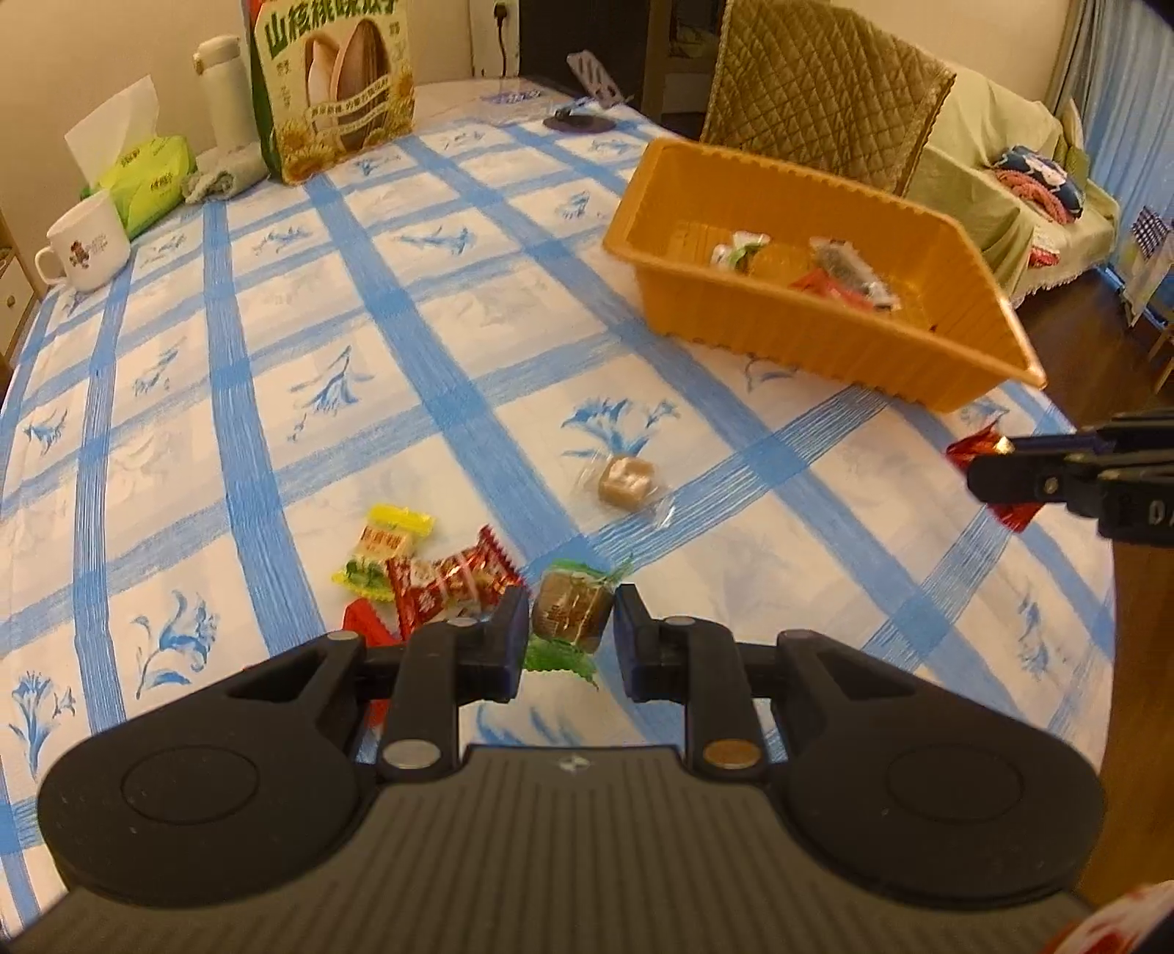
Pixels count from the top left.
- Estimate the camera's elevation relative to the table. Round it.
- 21 centimeters
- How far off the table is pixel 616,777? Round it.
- 14 centimeters
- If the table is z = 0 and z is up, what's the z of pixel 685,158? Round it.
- 5 centimeters
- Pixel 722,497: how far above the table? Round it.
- 0 centimeters
